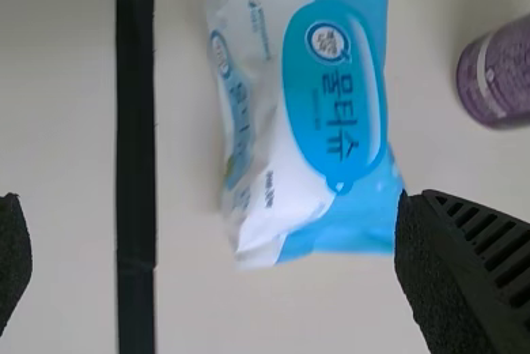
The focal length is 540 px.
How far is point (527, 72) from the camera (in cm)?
25.2
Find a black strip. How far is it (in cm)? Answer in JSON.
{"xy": [136, 140], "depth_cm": 26.2}
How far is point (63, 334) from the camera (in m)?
0.25
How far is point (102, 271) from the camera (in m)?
0.26
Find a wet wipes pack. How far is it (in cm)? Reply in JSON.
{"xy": [296, 38], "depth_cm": 22.6}
